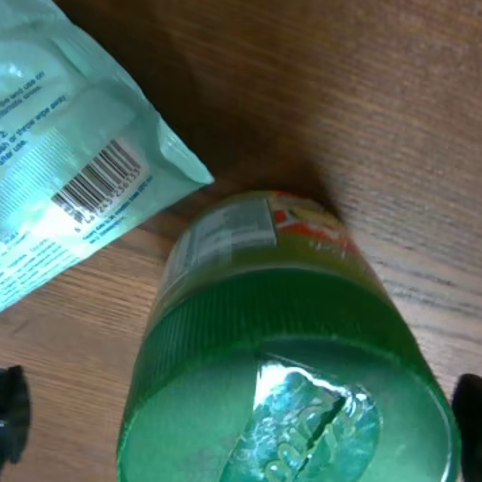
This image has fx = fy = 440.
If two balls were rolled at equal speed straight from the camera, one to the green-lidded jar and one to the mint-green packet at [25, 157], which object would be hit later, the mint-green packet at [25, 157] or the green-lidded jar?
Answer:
the mint-green packet
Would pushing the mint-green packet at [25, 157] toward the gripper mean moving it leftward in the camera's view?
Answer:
no
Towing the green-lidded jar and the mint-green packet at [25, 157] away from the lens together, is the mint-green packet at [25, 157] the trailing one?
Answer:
no
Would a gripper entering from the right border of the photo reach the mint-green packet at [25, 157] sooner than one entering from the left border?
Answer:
no
